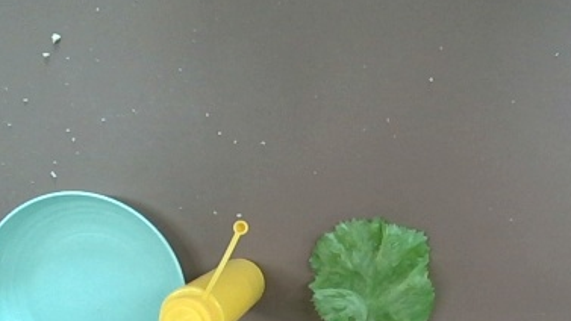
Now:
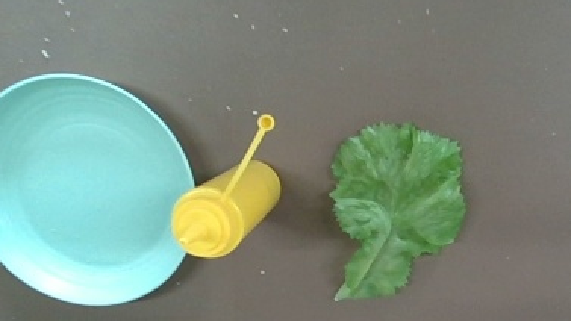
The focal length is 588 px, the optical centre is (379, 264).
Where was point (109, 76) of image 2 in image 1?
[109, 190]
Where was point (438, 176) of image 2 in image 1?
[408, 264]
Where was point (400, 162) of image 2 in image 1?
[372, 253]
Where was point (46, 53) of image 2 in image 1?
[54, 174]
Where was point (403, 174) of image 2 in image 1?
[375, 264]
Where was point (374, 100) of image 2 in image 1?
[346, 199]
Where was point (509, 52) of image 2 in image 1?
[463, 150]
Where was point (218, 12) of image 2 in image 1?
[204, 131]
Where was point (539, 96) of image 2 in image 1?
[495, 187]
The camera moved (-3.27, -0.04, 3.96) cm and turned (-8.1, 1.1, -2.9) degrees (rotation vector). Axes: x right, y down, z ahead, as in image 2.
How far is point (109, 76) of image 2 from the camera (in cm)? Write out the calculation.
Same point in image 1: (109, 190)
Lens distortion: small
Corrected for the turn = (109, 190) rotated by (8.1, -1.1, 2.9) degrees = (93, 88)
Disparity in x = 93 - 109 = -16 px
Pixels from centre = 93 - 379 = -286 px
Depth = (focal length × move right - pixels from centre × move ahead) / disparity = (588 × (-3.27) - (-286) × 3.96) / (-16) = (-1922.76 - (-1132.56)) / (-16) = -790.2 / (-16) = 49.4 cm
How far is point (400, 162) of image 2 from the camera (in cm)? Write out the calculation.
Same point in image 1: (372, 253)
Lens distortion: small
Corrected for the turn = (372, 253) rotated by (8.1, -1.1, 2.9) degrees = (363, 168)
Disparity in x = 363 - 400 = -37 px
Pixels from centre = 363 - 379 = -16 px
Depth = (focal length × move right - pixels from centre × move ahead) / disparity = (588 × (-3.27) - (-16) × 3.96) / (-37) = (-1922.76 - (-63.36)) / (-37) = -1859.4 / (-37) = 50.3 cm
